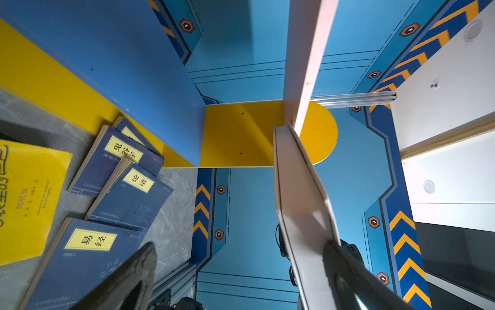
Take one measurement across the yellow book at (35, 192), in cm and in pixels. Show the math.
True span ≈ 14.6 cm
Opposite edges: (35, 146), (35, 256)
Span in the image = 256 - 146 = 110 px
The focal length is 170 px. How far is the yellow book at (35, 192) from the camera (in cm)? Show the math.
Distance = focal length * true span / span in the image = 170 * 14.6 / 110 = 22.6 cm
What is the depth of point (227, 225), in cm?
83.1
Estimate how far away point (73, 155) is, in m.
0.32
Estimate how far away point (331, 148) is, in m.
0.47
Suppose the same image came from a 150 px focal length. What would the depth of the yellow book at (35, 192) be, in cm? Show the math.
Distance = focal length * true span / span in the image = 150 * 14.6 / 110 = 19.9 cm
